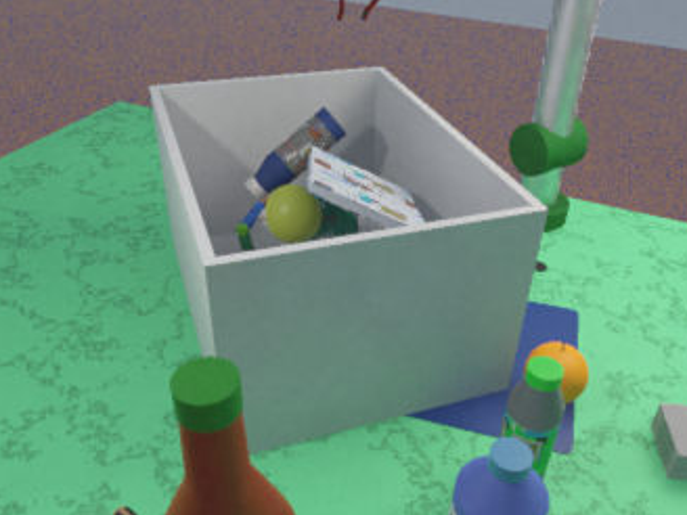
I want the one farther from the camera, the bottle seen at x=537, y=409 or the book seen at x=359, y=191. the book
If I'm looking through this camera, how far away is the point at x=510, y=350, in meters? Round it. ~0.67 m
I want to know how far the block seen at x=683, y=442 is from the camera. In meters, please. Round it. ~0.61 m
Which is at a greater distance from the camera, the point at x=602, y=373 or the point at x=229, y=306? the point at x=602, y=373
